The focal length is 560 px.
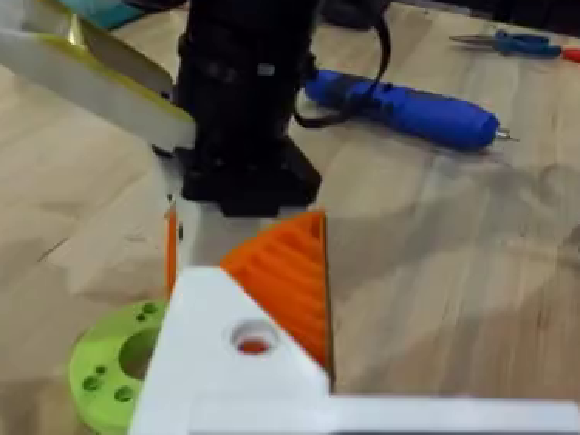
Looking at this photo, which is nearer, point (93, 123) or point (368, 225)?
point (368, 225)

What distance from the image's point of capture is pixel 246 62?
23.9 cm

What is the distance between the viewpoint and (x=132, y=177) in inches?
19.15

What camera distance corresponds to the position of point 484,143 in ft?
1.764

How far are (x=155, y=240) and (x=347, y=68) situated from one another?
0.379m

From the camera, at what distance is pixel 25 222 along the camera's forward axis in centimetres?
43.5

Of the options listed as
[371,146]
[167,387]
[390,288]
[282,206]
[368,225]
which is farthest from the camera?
[371,146]

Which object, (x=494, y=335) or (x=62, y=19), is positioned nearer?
(x=62, y=19)

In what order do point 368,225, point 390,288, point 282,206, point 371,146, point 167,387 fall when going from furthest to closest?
point 371,146 > point 368,225 > point 390,288 > point 282,206 > point 167,387

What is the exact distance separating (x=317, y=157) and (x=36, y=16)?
0.321 meters

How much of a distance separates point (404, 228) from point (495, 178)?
126 millimetres

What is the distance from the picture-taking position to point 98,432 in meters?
0.298

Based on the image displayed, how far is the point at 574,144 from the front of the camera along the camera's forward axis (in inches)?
22.39

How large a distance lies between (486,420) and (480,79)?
66.8 centimetres

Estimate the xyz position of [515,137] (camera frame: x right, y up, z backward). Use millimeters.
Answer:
(237, 84, -574)

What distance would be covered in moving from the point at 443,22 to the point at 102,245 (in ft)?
2.161

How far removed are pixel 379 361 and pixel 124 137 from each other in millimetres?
328

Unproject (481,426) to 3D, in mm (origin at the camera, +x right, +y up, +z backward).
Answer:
(29, -31, -83)

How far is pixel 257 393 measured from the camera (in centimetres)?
9.4

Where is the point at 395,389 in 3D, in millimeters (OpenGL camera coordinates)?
(62, -100, -329)

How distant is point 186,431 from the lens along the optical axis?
0.088 m

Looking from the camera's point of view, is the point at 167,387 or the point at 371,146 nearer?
the point at 167,387

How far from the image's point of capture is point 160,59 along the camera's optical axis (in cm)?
68.5
